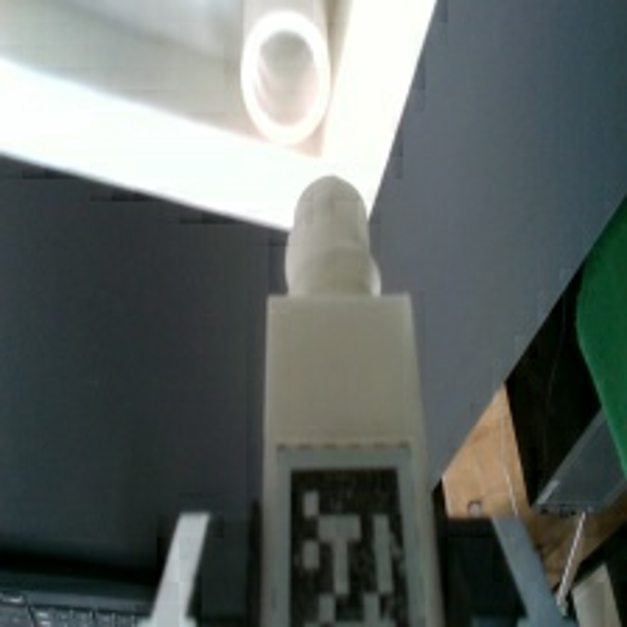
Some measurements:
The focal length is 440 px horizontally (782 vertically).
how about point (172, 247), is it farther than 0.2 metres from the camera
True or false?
true

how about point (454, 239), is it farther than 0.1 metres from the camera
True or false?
true

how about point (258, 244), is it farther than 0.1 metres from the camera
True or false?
true

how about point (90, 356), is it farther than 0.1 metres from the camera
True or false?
true

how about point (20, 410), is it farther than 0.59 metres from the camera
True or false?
false

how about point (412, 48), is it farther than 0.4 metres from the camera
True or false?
false

